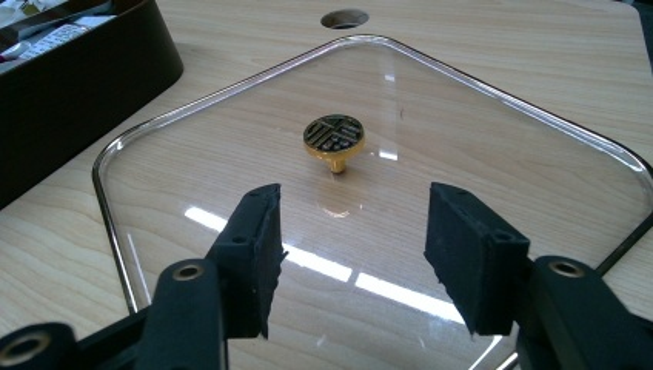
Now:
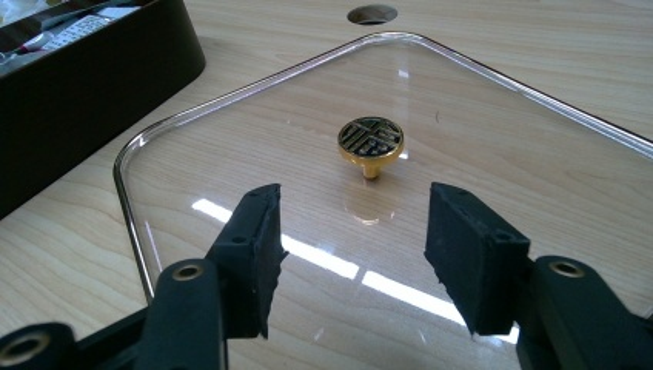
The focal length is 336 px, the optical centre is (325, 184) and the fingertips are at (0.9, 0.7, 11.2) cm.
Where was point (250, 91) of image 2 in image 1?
[226, 94]
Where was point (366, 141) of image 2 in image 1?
[330, 137]
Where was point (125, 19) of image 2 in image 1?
[101, 27]
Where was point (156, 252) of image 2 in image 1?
[133, 247]
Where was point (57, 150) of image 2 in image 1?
[36, 155]
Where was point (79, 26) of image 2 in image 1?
[56, 36]
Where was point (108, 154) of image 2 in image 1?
[87, 159]
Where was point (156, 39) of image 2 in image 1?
[132, 46]
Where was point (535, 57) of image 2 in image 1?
[494, 57]
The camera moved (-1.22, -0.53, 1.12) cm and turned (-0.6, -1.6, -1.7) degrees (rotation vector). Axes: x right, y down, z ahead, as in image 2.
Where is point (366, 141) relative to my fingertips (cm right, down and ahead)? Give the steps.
Match in image 1: (330, 137)
Lens distortion: small
Corrected for the turn = (330, 137) rotated by (0.6, 1.6, 1.7) degrees = (341, 134)
Parallax in x = 341 - 366 = -25 px
Pixels from centre = 341 - 325 = 16 px
Depth = (focal length × move right - pixels from centre × move ahead) / parallax = (336 × (-1.22) - 16 × 1.12) / (-25) = (-409.92 - 17.92) / (-25) = -427.84 / (-25) = 17.1 cm
Right of the camera = (x - centre x) × depth / focal length = (366 - 325) × 17.1 / 336 = 2.1 cm
Down from the camera = (y - centre y) × depth / focal length = (141 - 184) × 17.1 / 336 = -2.2 cm
Offset = (right, down, depth) - fingertips = (2.1, -2.2, 17.1) - (0.9, 0.7, 11.2) = (1.2, -2.9, 5.9) cm
If I closed now, would that point be between the fingertips? no
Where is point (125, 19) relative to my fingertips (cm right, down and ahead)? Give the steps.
Match in image 1: (101, 27)
Lens distortion: small
Corrected for the turn = (101, 27) rotated by (0.6, 1.6, 1.7) degrees = (118, 19)
Parallax in x = 118 - 125 = -7 px, too small to triangulate
Depth ≈ 21.7 cm
Right of the camera ≈ -13.1 cm
Down from the camera ≈ -10.8 cm
Offset = (right, down, depth) - fingertips = (-13.1, -10.8, 21.7) - (0.9, 0.7, 11.2) = (-14.0, -11.5, 10.5) cm
If I closed now, would that point be between the fingertips? no
